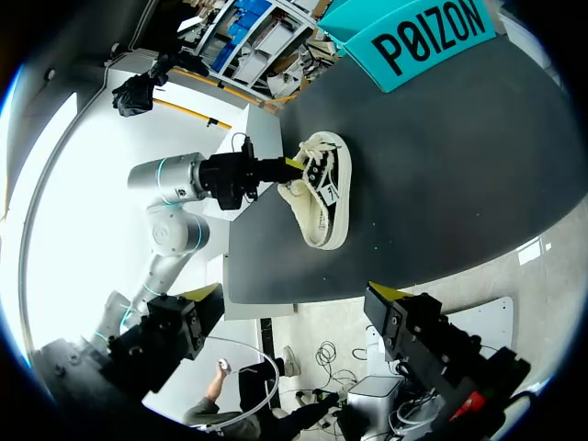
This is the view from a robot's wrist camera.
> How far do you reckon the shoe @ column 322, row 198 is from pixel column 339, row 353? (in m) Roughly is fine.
1.2
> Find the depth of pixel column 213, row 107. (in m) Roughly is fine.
1.8
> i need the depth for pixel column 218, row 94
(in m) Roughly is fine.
1.8
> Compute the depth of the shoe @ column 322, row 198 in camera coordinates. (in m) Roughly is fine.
0.3
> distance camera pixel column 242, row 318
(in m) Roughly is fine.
1.1
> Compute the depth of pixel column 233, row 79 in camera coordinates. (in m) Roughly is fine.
1.8
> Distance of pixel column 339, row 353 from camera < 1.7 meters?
yes
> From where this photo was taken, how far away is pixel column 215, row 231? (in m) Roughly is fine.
1.6
